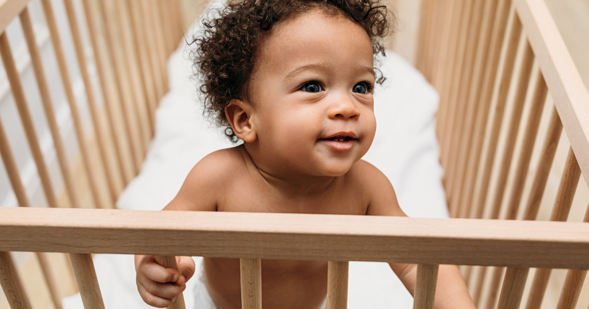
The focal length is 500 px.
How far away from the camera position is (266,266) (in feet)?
2.39

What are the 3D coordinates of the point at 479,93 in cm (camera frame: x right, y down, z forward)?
(41, -14, 110)

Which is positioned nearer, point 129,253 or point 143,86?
point 129,253

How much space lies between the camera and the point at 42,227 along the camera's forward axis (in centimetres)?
43

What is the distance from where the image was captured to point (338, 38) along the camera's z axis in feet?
2.02

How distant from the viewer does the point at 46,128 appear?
166 cm

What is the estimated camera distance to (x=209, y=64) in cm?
73

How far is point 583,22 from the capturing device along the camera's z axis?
2008 mm

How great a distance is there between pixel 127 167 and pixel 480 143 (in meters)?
0.89

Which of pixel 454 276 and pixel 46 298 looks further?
pixel 46 298

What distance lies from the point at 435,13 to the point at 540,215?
67cm

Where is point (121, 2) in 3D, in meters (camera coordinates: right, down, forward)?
(-0.46, -0.41, 1.33)

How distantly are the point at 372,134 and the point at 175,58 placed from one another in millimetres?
1111

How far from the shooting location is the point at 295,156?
2.04 feet

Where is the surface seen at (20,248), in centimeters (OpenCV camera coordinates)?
(-24, 8, 44)

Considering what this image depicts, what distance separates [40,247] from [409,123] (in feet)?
3.64

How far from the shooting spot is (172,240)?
0.43 metres

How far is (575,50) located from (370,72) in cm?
163

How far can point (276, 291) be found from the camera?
75 cm

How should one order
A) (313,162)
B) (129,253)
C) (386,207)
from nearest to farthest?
(129,253)
(313,162)
(386,207)

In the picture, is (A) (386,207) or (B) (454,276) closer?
(B) (454,276)

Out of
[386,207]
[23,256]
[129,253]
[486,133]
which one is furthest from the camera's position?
[486,133]

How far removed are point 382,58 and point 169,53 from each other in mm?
701
